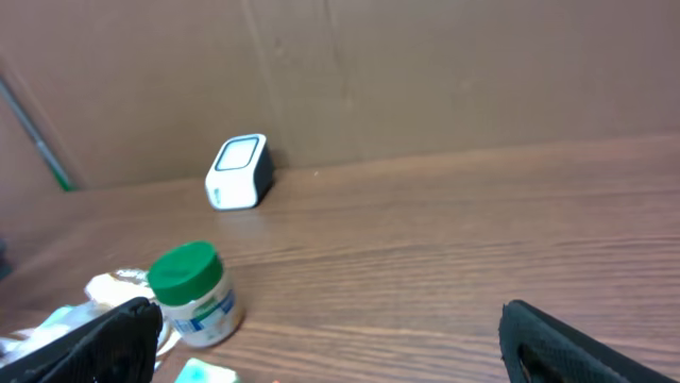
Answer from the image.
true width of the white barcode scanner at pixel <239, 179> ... 11 cm
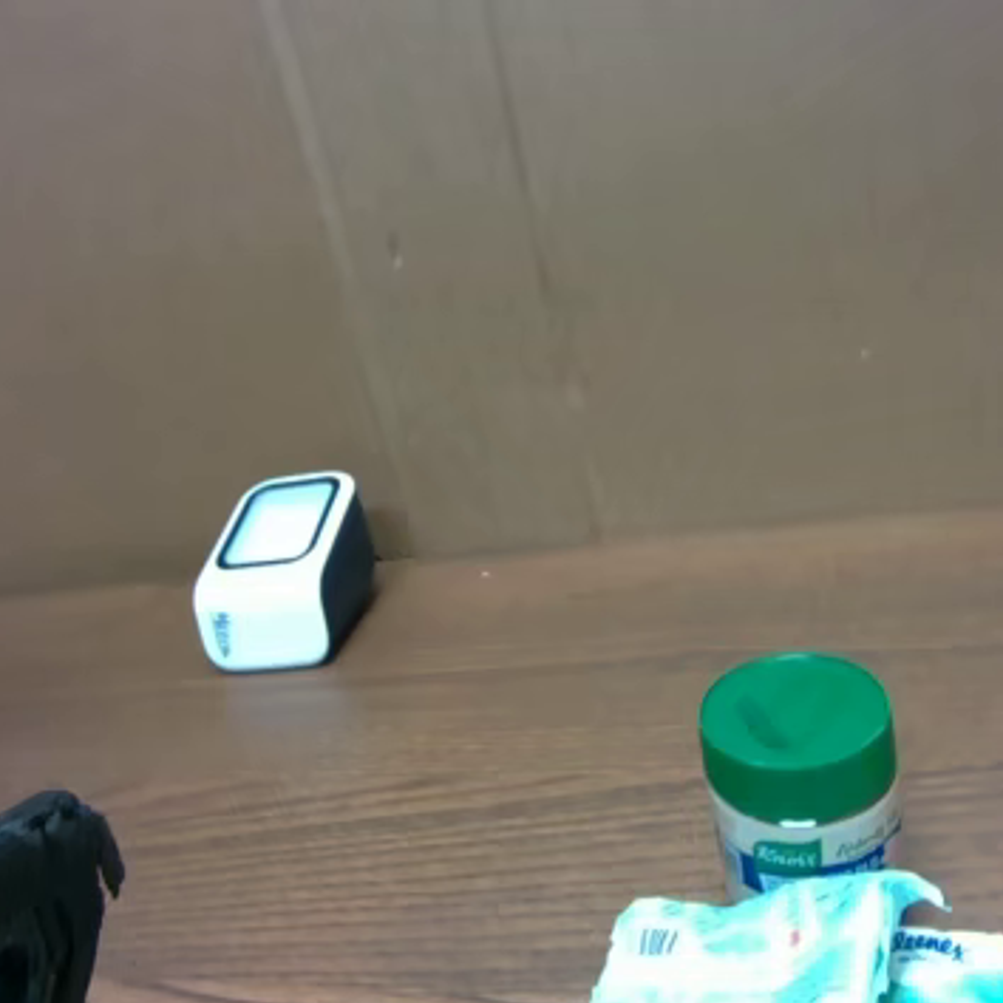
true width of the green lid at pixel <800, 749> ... 6 cm
